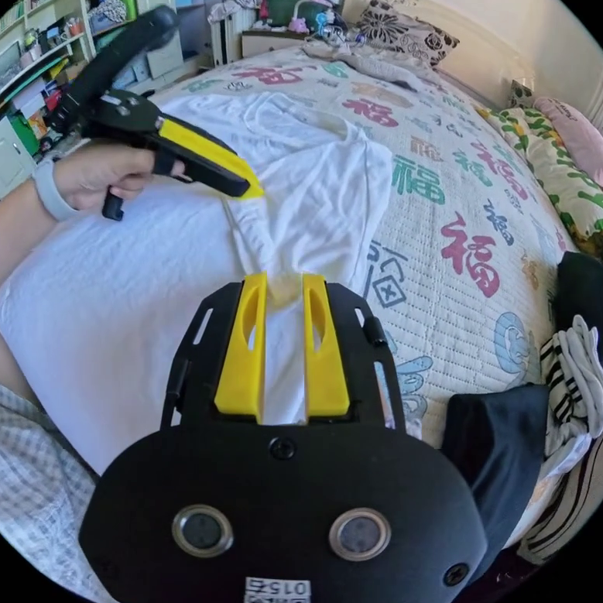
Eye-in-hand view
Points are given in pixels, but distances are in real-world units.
The straight-line distance between the spot at pixel (x=369, y=223) and the spot at pixel (x=338, y=154) is 11.9 centimeters.
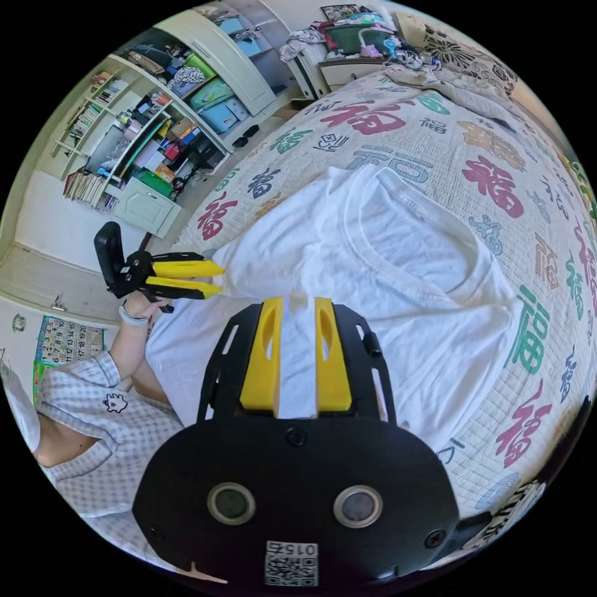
The straight-line distance between the spot at pixel (x=288, y=211) and the spot at pixel (x=326, y=217) is 6.4 centimeters.
